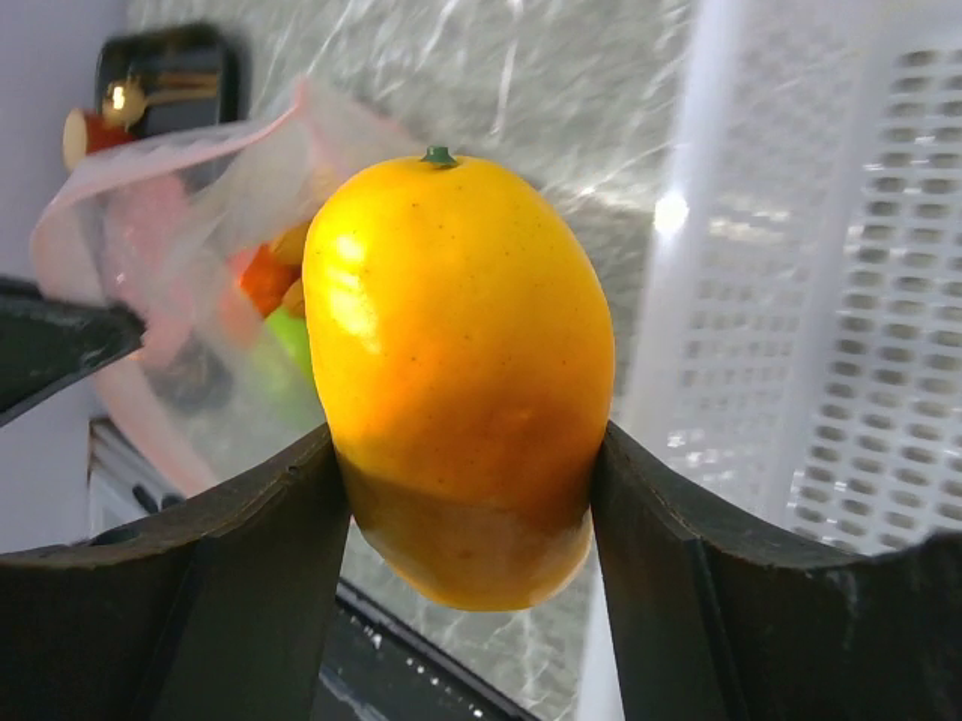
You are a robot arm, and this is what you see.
What's your best estimate of how long the round yellow-orange fruit is?
A: 0.7 in
B: 1.2 in
C: 2.1 in
D: 3.7 in
D

I need the width of the round yellow-orange fruit.
A: 4.6 in
B: 2.2 in
B

How far away from the viewer does the round yellow-orange fruit sit?
A: 6.5 in
B: 2.2 in
C: 1.3 in
D: 3.8 in
D

